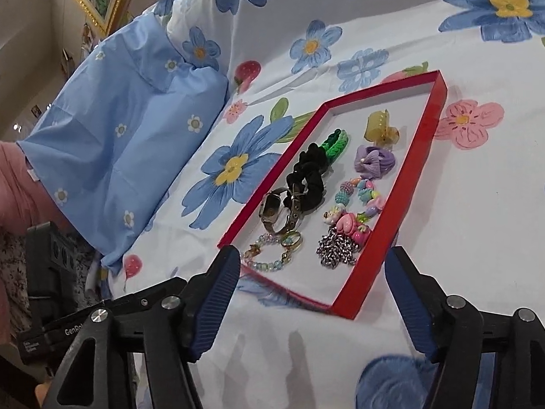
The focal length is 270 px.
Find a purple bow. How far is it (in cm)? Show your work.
Pixel: (373, 161)
Edge pixels: (373, 178), (376, 147)
Size in pixels = √((376 - 373)² + (178 - 147)²) = 31 px
Actual size ≈ 3.2 cm
Depth = focal length × actual size / size in pixels = 270 × 3.2 / 31 = 27.9 cm
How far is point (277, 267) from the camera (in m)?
0.26
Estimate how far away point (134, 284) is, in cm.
38.2
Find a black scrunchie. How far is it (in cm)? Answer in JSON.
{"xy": [308, 170], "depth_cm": 30.6}
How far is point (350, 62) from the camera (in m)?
0.46
